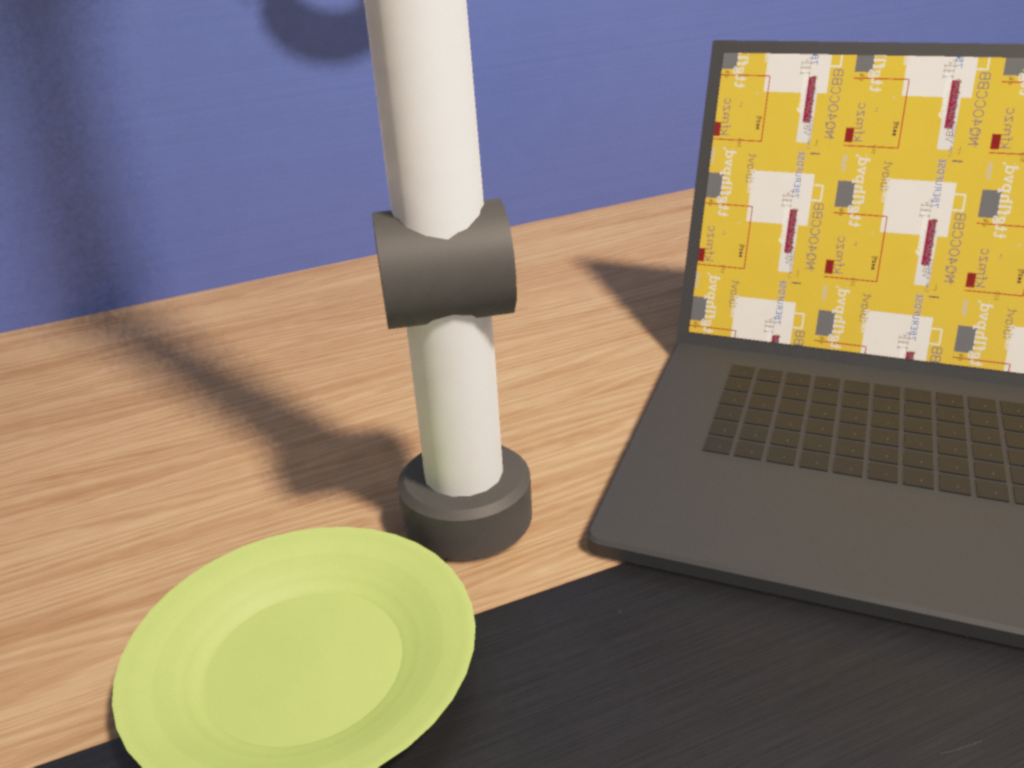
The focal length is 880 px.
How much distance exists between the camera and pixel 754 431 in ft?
1.818

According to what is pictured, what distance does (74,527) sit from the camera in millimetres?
527

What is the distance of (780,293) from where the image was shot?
0.631 metres

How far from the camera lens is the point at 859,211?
60.6cm

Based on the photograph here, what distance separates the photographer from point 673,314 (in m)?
0.732

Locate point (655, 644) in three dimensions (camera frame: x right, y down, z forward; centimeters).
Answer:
(6.9, 12.6, 42.5)

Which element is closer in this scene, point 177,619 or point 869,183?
point 177,619

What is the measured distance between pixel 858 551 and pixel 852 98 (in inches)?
12.54

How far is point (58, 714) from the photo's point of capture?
1.338ft

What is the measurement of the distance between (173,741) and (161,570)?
135 millimetres

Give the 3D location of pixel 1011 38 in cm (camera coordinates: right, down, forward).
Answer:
(62.8, -43.4, 110.7)

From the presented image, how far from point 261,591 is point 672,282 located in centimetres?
47.1

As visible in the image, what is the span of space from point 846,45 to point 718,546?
360 millimetres

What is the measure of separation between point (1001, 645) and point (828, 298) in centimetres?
27.6

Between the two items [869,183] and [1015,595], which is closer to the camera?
[1015,595]

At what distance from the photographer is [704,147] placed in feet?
2.090

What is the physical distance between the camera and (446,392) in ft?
1.457

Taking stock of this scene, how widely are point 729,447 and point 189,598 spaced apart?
1.047 ft

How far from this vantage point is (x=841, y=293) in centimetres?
61.7

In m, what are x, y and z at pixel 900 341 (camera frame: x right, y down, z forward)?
(0.268, -0.029, 0.607)

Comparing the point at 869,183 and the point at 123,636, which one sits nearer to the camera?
the point at 123,636
